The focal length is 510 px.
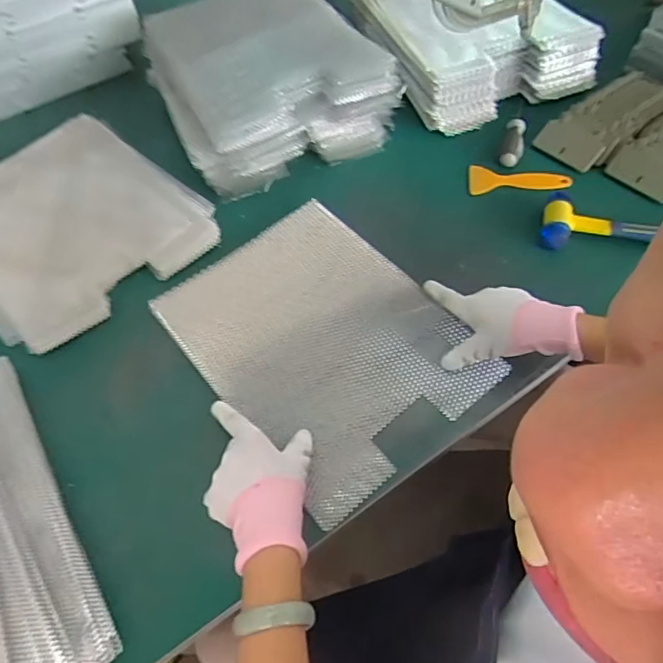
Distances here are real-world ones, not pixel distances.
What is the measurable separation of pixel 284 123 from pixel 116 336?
0.335 metres

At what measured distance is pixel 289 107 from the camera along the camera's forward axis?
648 mm

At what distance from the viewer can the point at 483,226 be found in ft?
2.114

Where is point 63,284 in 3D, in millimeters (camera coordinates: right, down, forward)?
(-321, -57, 607)

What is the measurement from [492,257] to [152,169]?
499 mm

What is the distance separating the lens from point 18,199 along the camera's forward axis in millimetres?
679

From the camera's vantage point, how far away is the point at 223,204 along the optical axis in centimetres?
69.9

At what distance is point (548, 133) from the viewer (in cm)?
68.8

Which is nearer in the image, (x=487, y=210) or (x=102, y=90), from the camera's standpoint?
(x=487, y=210)

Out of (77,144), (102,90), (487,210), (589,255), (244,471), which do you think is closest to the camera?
(244,471)

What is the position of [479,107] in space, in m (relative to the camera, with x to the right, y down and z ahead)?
(0.214, -0.324, 0.730)

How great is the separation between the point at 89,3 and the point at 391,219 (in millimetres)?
619

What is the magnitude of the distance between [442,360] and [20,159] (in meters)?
0.673

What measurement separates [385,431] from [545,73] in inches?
22.83

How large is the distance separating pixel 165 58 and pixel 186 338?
44.6 centimetres

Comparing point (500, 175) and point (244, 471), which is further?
point (500, 175)

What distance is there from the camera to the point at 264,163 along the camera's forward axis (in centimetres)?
64.7

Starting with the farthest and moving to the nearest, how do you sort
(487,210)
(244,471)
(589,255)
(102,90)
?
1. (102,90)
2. (487,210)
3. (589,255)
4. (244,471)

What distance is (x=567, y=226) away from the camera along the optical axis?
591 millimetres

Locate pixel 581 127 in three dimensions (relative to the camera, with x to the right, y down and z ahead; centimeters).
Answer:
(33.5, -27.3, 67.6)

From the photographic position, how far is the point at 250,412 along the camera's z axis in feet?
1.695

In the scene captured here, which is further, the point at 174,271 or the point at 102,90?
the point at 102,90

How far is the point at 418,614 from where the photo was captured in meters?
0.522
